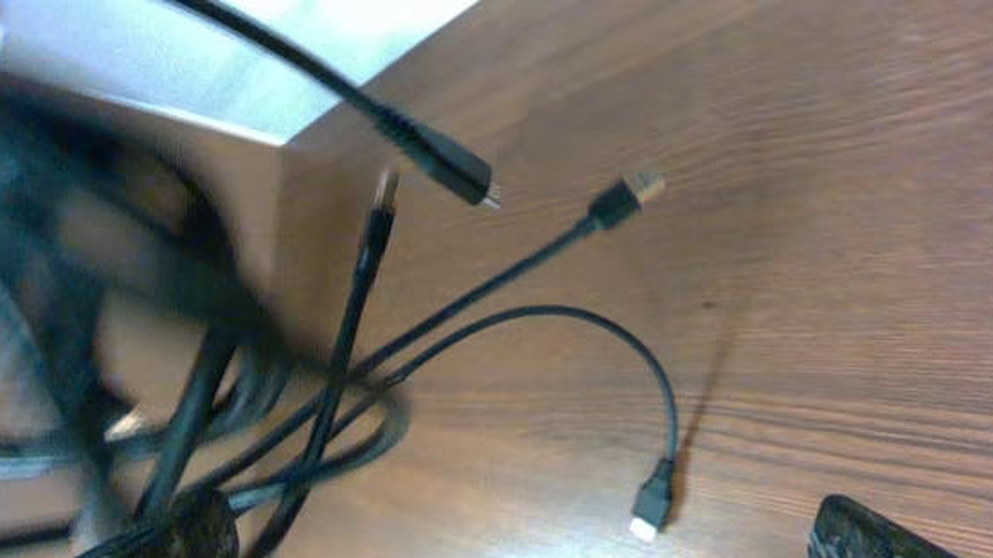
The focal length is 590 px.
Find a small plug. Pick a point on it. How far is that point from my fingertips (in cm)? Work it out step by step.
Where the fingertips would meet: pixel (523, 536), depth ≈ 9.5 cm
Small plug: pixel (655, 495), depth ≈ 37.0 cm
Ahead = object depth - fingertip depth = 37.0 - 9.5 = 27.5 cm
Right of the fingertips ≈ 8.4 cm
Down from the fingertips ≈ 7.6 cm
Straight-line distance = √(ahead² + right² + down²) = √(27.5² + 8.4² + 7.6²) = 29.7 cm
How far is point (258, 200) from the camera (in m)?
0.957
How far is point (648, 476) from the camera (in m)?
0.381
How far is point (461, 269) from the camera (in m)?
0.559
